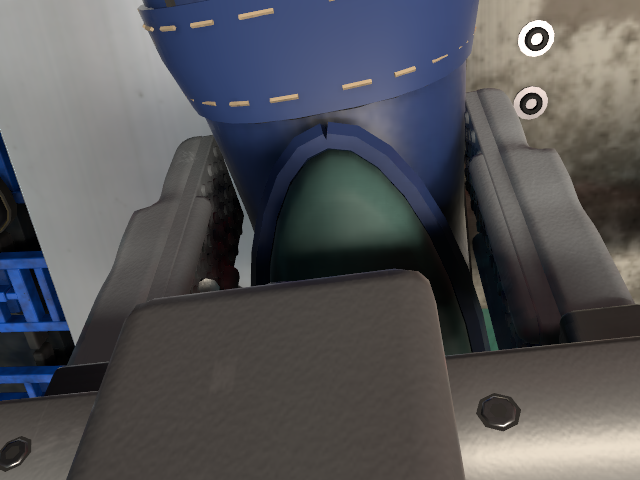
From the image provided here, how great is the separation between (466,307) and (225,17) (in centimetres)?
7.8

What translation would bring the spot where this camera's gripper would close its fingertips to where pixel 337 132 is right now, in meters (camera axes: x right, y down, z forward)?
(-0.003, 0.002, -0.048)

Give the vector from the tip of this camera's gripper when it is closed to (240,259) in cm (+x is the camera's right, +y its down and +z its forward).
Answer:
(-5.9, 3.5, 23.2)

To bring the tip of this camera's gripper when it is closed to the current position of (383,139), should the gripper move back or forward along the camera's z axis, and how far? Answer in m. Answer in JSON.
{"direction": "back", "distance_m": 0.038}

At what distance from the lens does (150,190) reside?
369 mm

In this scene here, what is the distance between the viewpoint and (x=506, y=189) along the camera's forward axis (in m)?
0.112

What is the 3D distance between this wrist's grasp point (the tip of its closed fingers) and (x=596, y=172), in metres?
0.125

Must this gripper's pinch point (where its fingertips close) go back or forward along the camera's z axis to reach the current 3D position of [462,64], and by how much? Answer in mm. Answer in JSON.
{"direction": "back", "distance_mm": 23}

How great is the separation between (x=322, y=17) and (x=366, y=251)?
46mm

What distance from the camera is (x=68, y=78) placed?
0.338 meters

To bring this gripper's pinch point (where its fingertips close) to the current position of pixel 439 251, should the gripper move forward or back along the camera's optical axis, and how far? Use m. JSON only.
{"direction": "back", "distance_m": 0.037}

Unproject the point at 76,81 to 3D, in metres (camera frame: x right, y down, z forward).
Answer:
(-0.141, -0.091, 0.339)

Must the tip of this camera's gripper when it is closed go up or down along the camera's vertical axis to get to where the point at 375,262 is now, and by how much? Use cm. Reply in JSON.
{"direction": "down", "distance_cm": 2.6}

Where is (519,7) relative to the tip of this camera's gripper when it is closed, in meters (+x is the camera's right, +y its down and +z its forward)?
(0.063, -0.059, 0.047)

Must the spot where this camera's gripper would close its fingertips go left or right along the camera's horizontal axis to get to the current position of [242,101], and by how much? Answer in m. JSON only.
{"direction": "left", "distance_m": 0.022}

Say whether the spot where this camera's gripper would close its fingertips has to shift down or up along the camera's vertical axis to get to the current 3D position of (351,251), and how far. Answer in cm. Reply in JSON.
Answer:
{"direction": "down", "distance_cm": 2.4}

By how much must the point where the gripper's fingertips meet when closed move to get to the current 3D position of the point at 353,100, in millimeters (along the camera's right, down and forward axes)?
(0, -6, -42)

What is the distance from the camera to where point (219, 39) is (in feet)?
0.385

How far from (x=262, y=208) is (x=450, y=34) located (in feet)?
0.170

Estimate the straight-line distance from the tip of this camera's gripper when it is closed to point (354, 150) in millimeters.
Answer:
47
